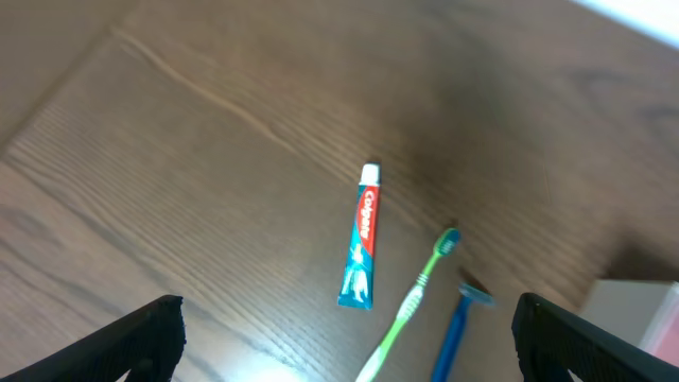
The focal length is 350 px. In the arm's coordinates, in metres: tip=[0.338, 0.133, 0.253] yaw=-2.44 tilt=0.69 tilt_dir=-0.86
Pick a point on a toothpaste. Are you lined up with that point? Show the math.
Toothpaste: pixel (354, 297)
Spot straight below the gripper: (342, 285)
Gap right in the picture: about 0.014 m
Gap up in the picture: about -0.012 m
Picture right, in the arm's axes = (cos(yaw), sin(yaw)) = (cos(-2.44), sin(-2.44)) = (-0.764, -0.645)
Picture up, in the arm's axes = (-sin(yaw), cos(yaw)) = (0.645, -0.764)
Move = gap right * picture right + gap up * picture up = 0.014 * (-0.764, -0.645) + (-0.012) * (0.645, -0.764) = (-0.018, 0.000) m
Goal = tip + move = (0.338, 0.133) + (-0.018, 0.000) = (0.320, 0.133) m
Distance to move = sqrt((-0.018)^2 + 0.000^2) = 0.018 m
Lined up (within 0.02 m)? 0.018 < 0.02, so yes
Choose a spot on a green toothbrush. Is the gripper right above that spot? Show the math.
Green toothbrush: pixel (449, 239)
Spot straight below the gripper: (342, 285)
Gap right in the picture: about 0.112 m
Gap up in the picture: about 0.047 m
Picture right, in the arm's axes = (cos(yaw), sin(yaw)) = (cos(-2.44), sin(-2.44)) = (-0.764, -0.645)
Picture up, in the arm's axes = (-sin(yaw), cos(yaw)) = (0.645, -0.764)
Move = gap right * picture right + gap up * picture up = 0.112 * (-0.764, -0.645) + 0.047 * (0.645, -0.764) = (-0.055, -0.108) m
Goal = tip + move = (0.338, 0.133) + (-0.055, -0.108) = (0.283, 0.025) m
Distance to move = sqrt((-0.055)^2 + (-0.108)^2) = 0.121 m
Lined up (within 0.02 m)? 0.121 >= 0.02, so no
